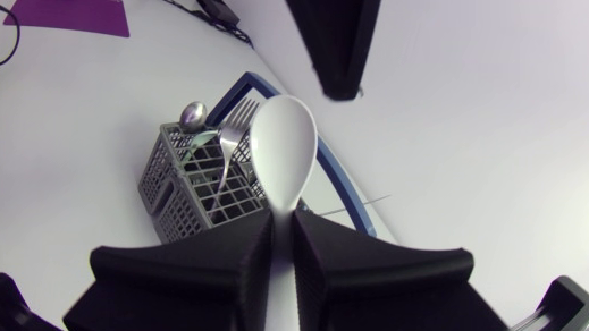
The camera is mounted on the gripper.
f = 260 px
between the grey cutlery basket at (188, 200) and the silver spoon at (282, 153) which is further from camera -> The grey cutlery basket is deeper.
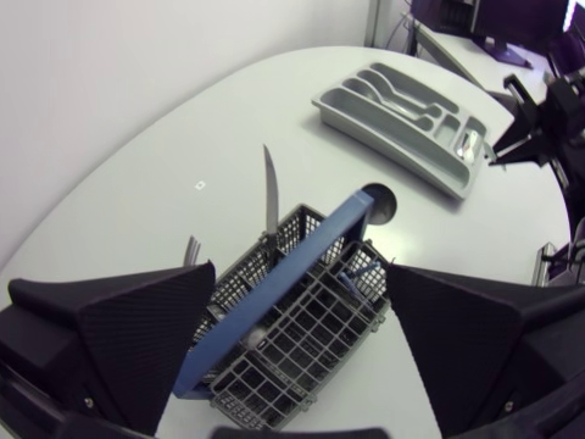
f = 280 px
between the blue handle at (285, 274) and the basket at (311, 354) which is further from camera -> The basket is deeper.
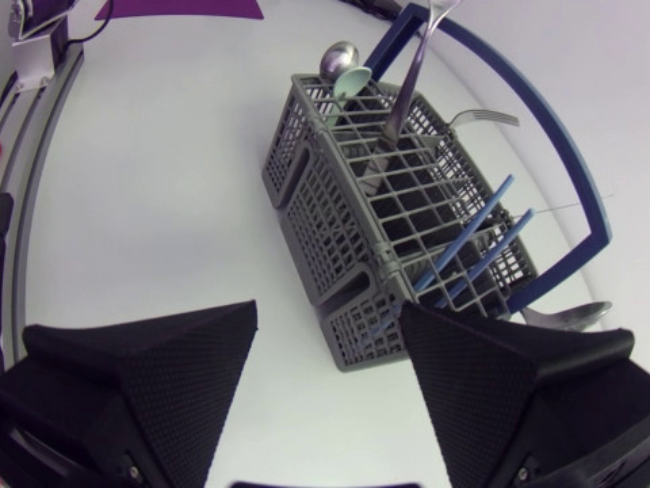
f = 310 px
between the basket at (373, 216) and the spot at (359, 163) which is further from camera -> The spot at (359, 163) is deeper.
